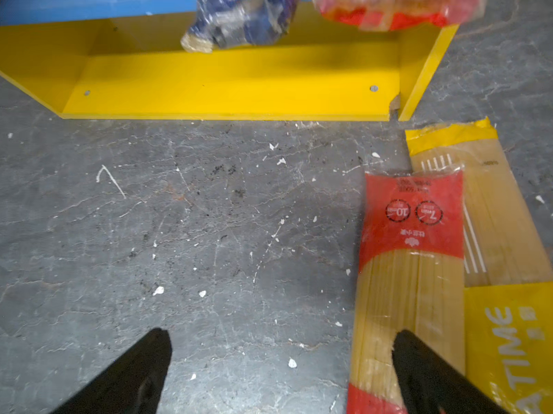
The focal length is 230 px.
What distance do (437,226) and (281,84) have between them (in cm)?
24.4

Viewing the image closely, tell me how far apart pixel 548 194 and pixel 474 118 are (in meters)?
0.102

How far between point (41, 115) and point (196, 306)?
0.408 metres

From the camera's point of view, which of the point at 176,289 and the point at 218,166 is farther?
the point at 218,166

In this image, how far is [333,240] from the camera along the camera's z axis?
0.812ft

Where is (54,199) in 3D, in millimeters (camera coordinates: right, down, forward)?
(-308, -10, 328)

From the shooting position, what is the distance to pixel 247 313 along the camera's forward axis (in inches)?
9.38

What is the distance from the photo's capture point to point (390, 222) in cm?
21.3

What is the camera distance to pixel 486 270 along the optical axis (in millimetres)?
194

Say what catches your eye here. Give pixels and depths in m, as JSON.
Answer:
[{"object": "yellow-ended bag", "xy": [502, 251], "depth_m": 0.194}, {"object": "red-ended bag", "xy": [409, 268], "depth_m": 0.196}]

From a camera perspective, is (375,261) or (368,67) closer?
(375,261)

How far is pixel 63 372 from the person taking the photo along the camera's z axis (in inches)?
9.89

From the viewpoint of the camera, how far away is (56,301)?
27.9 cm

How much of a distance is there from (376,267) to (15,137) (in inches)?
22.16

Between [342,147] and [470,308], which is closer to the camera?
[470,308]

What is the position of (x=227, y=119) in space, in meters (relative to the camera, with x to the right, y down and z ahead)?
(-0.067, -0.112, 0.321)

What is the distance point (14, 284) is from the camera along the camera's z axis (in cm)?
29.6

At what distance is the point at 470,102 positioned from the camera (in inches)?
10.66
